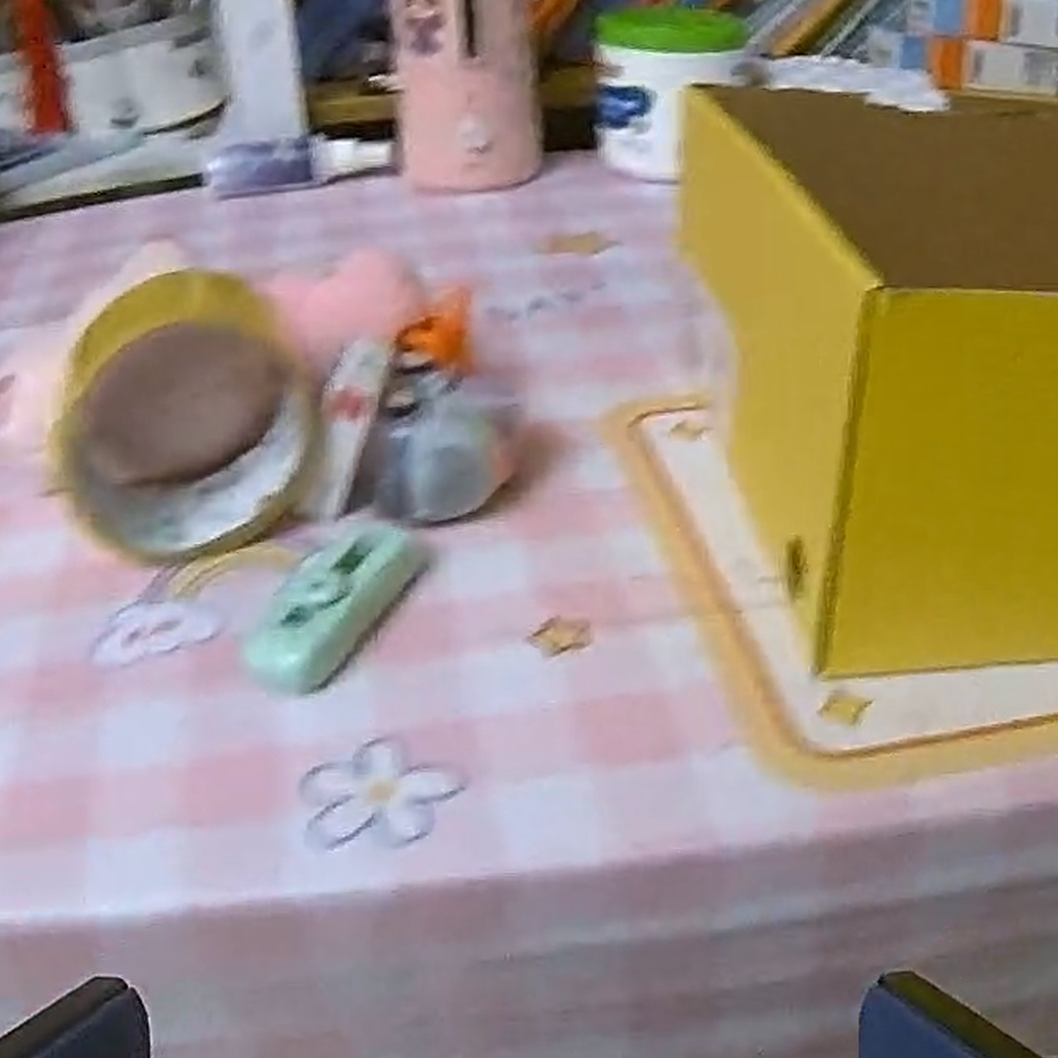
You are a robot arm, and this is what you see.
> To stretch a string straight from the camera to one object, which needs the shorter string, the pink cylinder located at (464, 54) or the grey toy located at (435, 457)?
The grey toy.
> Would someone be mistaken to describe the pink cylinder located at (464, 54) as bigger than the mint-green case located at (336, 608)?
No.
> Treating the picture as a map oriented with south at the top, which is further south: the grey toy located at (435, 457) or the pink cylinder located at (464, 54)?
The pink cylinder.
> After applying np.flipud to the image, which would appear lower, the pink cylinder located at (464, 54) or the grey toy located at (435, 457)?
The pink cylinder.
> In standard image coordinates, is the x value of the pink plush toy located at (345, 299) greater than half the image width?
No.
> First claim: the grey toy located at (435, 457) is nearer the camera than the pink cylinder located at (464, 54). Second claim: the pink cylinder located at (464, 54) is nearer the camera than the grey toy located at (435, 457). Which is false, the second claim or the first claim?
The second claim.
